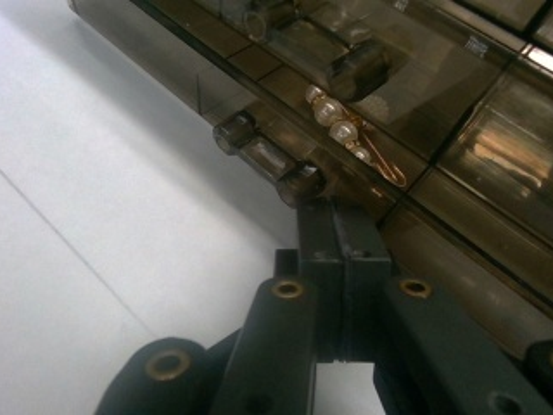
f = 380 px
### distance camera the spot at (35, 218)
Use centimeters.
11.1 cm

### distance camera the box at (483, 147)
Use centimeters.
7.1 cm

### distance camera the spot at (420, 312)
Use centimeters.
6.0 cm

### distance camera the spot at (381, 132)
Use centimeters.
8.8 cm

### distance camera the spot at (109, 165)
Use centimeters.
12.3 cm

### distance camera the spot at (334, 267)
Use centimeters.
7.3 cm

